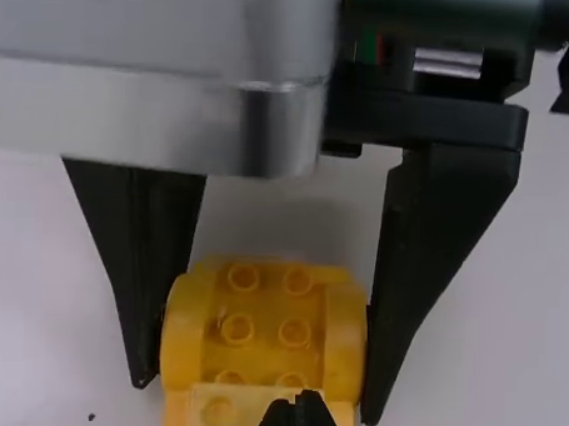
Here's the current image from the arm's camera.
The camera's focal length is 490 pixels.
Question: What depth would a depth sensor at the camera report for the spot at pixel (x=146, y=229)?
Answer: Around 12.0 centimetres.

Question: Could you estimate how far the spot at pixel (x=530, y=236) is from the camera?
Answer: Around 18.3 centimetres.

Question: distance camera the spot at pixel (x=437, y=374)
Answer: Around 15.3 centimetres.

